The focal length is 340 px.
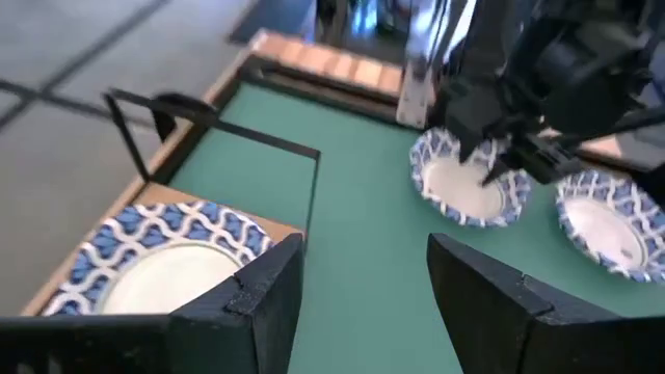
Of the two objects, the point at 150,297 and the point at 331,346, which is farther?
the point at 331,346

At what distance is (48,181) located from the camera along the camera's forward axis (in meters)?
1.309

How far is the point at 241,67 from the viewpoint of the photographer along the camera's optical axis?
0.627 m

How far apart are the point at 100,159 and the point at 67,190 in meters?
0.182

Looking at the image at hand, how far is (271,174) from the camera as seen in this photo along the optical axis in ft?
1.649

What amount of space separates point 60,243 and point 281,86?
1097mm

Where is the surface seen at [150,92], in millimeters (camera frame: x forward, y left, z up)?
(1717, 954, 500)

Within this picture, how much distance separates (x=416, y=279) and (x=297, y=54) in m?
0.524

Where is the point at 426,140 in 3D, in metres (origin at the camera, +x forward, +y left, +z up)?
(0.545, -0.147, 0.080)

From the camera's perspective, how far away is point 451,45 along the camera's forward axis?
52.0 centimetres

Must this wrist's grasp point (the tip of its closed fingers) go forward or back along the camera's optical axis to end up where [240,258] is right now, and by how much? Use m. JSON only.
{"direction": "forward", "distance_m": 0.215}

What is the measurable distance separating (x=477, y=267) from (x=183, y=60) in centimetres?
219.9

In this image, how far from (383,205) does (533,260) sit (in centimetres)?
22.4

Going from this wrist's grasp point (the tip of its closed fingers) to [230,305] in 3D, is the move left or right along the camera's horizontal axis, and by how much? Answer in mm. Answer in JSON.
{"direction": "left", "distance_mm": 29}

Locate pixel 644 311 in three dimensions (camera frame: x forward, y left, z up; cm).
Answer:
(44.5, -41.3, -16.2)

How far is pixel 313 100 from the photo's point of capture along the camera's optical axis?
0.610 metres

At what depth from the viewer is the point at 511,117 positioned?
1.085ft

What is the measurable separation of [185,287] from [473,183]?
17.49 inches

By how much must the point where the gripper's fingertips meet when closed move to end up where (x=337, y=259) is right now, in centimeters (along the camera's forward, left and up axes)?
(32.3, 0.8, -7.0)

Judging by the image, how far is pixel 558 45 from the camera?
0.909 feet

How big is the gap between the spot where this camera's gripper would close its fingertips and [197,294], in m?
0.243

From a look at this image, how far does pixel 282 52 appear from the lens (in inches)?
27.84

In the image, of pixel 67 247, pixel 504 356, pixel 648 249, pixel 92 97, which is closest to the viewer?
pixel 504 356

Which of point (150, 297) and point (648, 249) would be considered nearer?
point (150, 297)

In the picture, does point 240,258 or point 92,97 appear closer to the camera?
point 240,258

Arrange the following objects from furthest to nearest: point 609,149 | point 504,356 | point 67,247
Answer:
point 67,247 > point 609,149 > point 504,356

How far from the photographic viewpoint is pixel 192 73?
187.0 cm
